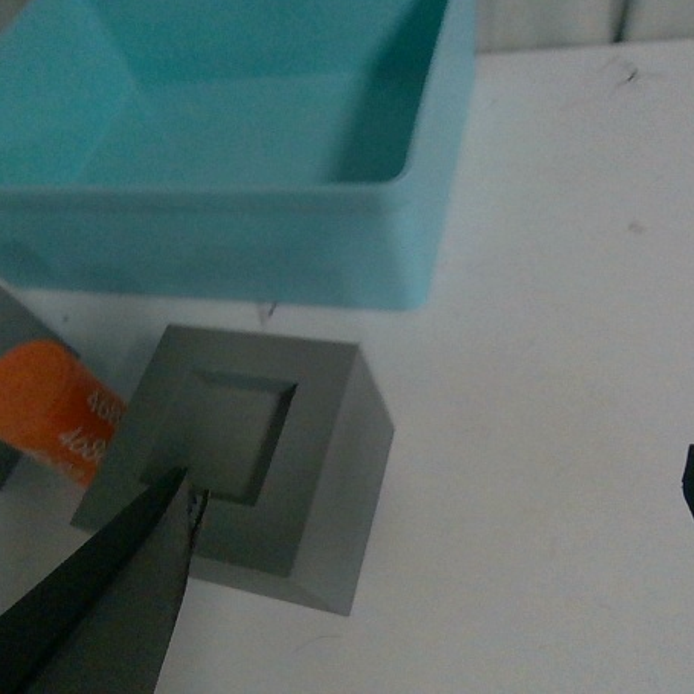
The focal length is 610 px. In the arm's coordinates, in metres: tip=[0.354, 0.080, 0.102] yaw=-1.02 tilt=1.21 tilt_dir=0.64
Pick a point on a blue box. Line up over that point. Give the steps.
Blue box: at (237, 130)
Where the gripper would land: (482, 672)
Offset right in the picture ≈ -0.144 m
Offset up in the picture ≈ 0.370 m
Picture right, in the arm's axes = (cos(yaw), sin(yaw)) = (cos(-1.02), sin(-1.02)) = (0.523, -0.852)
Picture up, in the arm's axes = (-sin(yaw), cos(yaw)) = (0.852, 0.523)
Move = offset right × picture right + offset up × picture up = -0.144 × (0.523, -0.852) + 0.370 × (0.852, 0.523) = (0.240, 0.316) m
Goal = tip + move = (0.354, 0.080) + (0.240, 0.316) = (0.594, 0.396) m
Distance to move = √(0.240² + 0.316²) = 0.397 m
Lined up before the move (within 0.02 m)? 0.397 ≥ 0.02, so no
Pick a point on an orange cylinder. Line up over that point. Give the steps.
Orange cylinder: at (40, 400)
Where the gripper would land: (482, 672)
Offset right in the picture ≈ -0.171 m
Offset up in the picture ≈ 0.093 m
Picture right, in the arm's axes = (cos(yaw), sin(yaw)) = (cos(-1.02), sin(-1.02)) = (0.523, -0.852)
Picture up, in the arm's axes = (-sin(yaw), cos(yaw)) = (0.852, 0.523)
Move = offset right × picture right + offset up × picture up = -0.171 × (0.523, -0.852) + 0.093 × (0.852, 0.523) = (-0.010, 0.194) m
Goal = tip + move = (0.354, 0.080) + (-0.010, 0.194) = (0.344, 0.274) m
Distance to move = √((-0.010)² + 0.194²) = 0.194 m
Lined up before the move (within 0.02 m)? 0.194 ≥ 0.02, so no
